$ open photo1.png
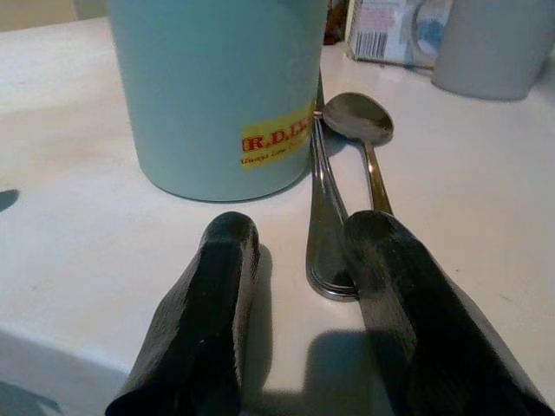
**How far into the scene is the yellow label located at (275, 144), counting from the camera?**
~12.8 centimetres.

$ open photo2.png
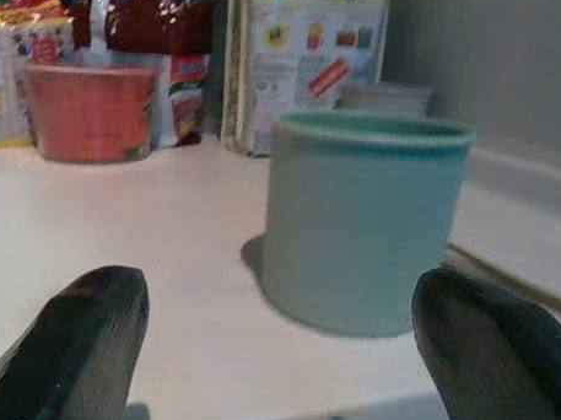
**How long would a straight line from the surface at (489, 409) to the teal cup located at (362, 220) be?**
~11.3 centimetres.

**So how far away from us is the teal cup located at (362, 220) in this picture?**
~18.7 centimetres.

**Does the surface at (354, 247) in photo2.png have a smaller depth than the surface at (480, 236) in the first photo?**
No.

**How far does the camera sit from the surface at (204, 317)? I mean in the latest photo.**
~20.7 centimetres.

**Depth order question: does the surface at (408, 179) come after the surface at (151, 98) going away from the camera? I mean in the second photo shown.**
No.

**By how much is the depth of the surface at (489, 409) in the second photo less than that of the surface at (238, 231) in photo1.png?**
2.1 centimetres.

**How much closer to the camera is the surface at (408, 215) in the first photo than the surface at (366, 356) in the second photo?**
5.2 centimetres.

